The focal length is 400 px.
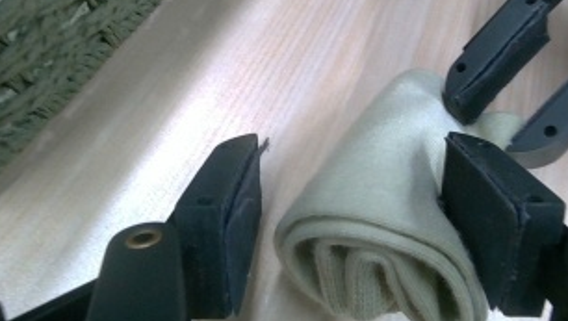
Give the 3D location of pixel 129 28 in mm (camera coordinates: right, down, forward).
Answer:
(-50, -43, 132)

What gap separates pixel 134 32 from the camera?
0.448 ft

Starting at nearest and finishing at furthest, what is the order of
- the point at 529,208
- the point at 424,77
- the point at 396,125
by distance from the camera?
1. the point at 529,208
2. the point at 396,125
3. the point at 424,77

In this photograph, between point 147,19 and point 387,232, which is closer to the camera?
point 387,232

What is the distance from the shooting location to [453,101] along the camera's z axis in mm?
102

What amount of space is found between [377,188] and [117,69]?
9.2 cm

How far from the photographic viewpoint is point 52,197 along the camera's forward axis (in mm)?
110

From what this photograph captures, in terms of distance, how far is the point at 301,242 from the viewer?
85 mm

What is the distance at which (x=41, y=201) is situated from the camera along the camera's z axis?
109 millimetres

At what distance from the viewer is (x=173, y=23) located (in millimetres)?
142

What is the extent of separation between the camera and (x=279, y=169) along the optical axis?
0.415 ft

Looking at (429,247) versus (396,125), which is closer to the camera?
(429,247)

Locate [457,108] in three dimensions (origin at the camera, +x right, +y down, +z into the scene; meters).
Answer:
(0.046, -0.014, 0.104)

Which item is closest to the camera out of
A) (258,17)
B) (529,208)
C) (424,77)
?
(529,208)

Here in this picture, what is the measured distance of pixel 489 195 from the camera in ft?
0.236

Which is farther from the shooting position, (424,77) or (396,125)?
(424,77)

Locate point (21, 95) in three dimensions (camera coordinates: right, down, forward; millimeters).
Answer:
(-64, -16, 102)

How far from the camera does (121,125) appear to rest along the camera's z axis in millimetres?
122

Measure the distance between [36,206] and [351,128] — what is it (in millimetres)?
84

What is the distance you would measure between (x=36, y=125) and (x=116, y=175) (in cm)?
2.4

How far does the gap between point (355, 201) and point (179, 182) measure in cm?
5.8

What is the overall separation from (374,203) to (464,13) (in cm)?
14.1

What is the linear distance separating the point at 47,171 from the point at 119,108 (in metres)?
0.026
